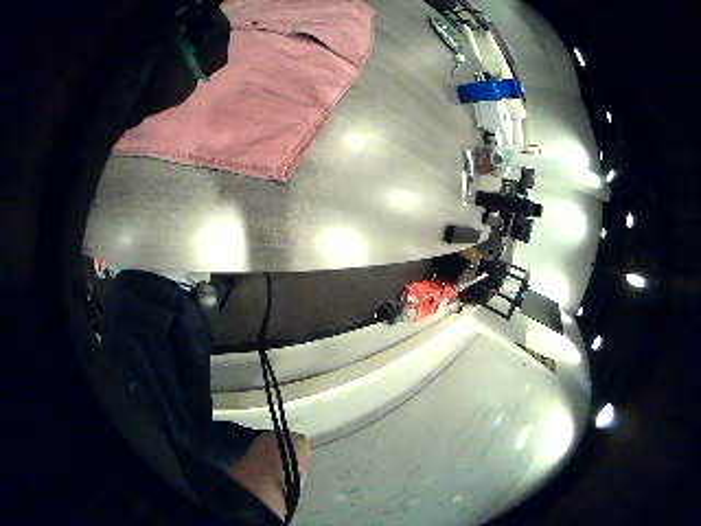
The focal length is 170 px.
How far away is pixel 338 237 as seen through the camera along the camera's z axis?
33.6cm

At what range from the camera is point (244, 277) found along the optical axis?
110.9 cm

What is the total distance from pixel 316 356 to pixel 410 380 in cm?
79.7

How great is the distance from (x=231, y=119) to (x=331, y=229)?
251mm

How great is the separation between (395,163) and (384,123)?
88mm

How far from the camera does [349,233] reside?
345 millimetres

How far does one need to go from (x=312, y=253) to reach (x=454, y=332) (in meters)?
1.90

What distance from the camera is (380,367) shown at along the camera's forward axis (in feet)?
3.78

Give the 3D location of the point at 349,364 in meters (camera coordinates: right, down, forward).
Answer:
(-0.037, 1.033, 1.193)

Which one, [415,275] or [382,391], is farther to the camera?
[415,275]

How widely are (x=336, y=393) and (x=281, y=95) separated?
58.96 inches

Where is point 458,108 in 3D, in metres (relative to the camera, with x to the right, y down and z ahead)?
(0.345, -0.433, 0.403)

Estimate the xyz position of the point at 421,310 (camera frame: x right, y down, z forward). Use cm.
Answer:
(73.6, 76.6, 168.0)

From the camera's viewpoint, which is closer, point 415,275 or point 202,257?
point 202,257

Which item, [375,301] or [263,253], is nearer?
[263,253]

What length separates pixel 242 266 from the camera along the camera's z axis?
26.0 centimetres

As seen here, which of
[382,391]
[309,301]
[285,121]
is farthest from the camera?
[309,301]

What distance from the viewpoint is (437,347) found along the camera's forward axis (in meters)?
1.33

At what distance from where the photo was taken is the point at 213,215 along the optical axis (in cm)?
21.5

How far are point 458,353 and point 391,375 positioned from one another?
70.7 centimetres

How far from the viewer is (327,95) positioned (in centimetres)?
22.4

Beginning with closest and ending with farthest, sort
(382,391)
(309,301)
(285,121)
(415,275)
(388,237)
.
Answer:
(285,121), (388,237), (382,391), (309,301), (415,275)

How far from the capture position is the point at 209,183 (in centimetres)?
19.9
